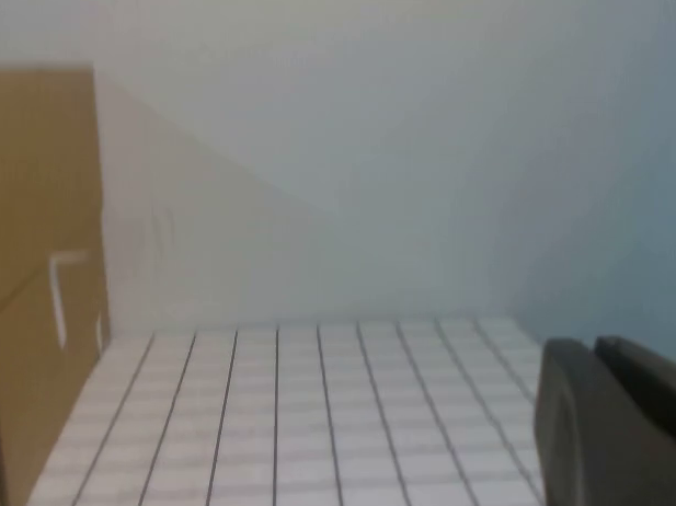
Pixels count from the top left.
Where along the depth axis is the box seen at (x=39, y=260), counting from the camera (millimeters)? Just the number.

542

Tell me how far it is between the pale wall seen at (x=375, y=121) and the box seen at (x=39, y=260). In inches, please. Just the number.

15.7

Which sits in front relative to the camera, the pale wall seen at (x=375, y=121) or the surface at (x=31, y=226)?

surface at (x=31, y=226)

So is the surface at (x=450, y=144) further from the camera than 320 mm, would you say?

yes

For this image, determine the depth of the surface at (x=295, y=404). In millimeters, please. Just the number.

604

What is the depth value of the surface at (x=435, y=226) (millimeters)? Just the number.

812

